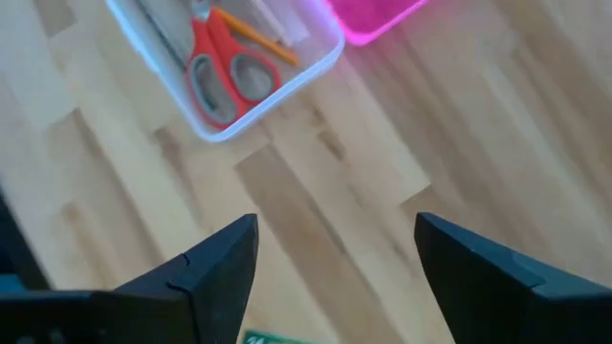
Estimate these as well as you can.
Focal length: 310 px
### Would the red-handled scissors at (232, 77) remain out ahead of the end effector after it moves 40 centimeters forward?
No.

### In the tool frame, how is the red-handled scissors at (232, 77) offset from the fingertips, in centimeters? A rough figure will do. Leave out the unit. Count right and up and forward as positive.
[-7, 4, 17]

